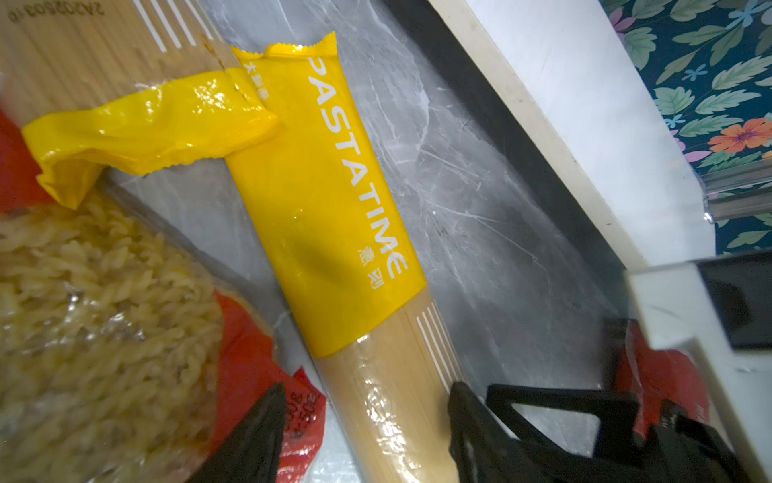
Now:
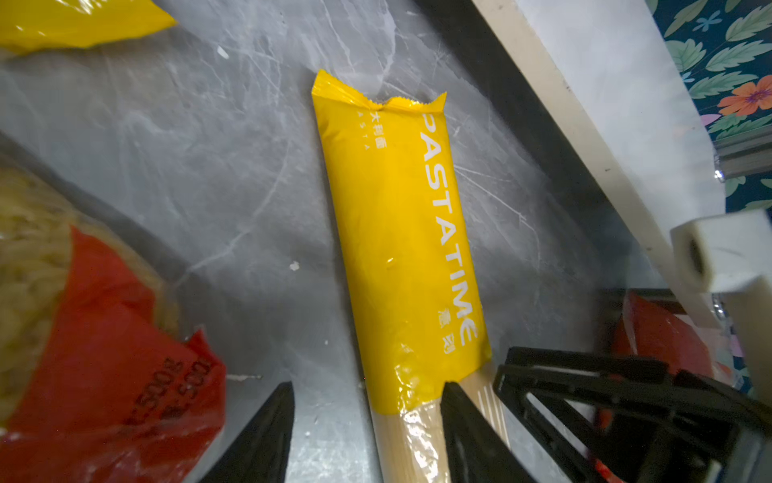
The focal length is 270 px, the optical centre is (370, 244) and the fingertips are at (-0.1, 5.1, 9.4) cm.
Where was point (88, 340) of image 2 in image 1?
[241, 378]
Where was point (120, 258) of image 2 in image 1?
[246, 312]
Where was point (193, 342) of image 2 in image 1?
[300, 377]
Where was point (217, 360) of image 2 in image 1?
[319, 392]
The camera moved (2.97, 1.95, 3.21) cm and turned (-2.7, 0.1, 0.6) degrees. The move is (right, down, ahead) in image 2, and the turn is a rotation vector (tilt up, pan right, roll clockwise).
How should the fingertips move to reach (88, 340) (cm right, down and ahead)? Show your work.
Match in image 1: (241, 378)
Lens distortion: small
With the camera's turn undone = (241, 378) rotated by (2.7, -0.1, -0.6) degrees = (245, 364)
Shift in x = 245 - 88 = 157 px
Pixels from centre = 245 - 370 = -125 px
Depth = (focal length * move right - pixels from centre * move ahead) / shift = (270 * 2.97 - (-125) * 3.21) / 157 = (801.9 - (-401.25)) / 157 = 1203.15 / 157 = 7.7 cm
Right of the camera: about -8.1 cm
Down from the camera: about 2.5 cm
From the fingertips = (right, down, depth) - fingertips = (-8.1, 2.5, 7.7) - (-0.1, 5.1, 9.4) = (-8.0, -2.6, -1.7) cm
Between the fingers? no
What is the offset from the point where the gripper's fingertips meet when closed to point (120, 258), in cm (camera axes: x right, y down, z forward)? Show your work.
Match in image 1: (246, 312)
Lens distortion: small
With the camera's turn undone = (246, 312) rotated by (2.7, -0.1, -0.6) degrees = (247, 300)
Shift in x = 247 - 120 = 127 px
Pixels from centre = 247 - 370 = -123 px
Depth = (focal length * move right - pixels from centre * move ahead) / shift = (270 * 2.97 - (-123) * 3.21) / 127 = (801.9 - (-394.83)) / 127 = 1196.73 / 127 = 9.4 cm
Right of the camera = (x - centre x) * depth / focal length = (120 - 370) * 9.4 / 270 = -8.7 cm
Down from the camera = (y - centre y) * depth / focal length = (258 - 244) * 9.4 / 270 = 0.5 cm
From the fingertips = (right, down, depth) - fingertips = (-8.7, 0.5, 9.4) - (-0.1, 5.1, 9.4) = (-8.6, -4.6, 0.0) cm
Between the fingers? no
